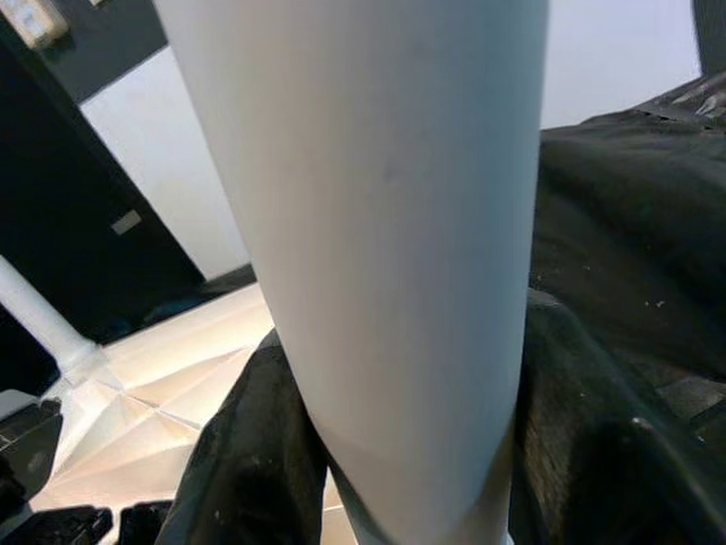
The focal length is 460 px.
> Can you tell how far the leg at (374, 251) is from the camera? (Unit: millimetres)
Estimated at 52 mm.
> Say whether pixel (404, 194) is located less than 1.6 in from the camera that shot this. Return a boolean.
false
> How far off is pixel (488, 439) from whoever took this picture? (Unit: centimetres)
Somewhere near 6.3 cm.
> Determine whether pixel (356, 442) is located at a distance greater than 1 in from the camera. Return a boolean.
true
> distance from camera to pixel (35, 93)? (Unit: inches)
31.3 in.
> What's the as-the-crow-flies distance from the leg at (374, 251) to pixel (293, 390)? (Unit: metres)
It comes to 0.025 m.
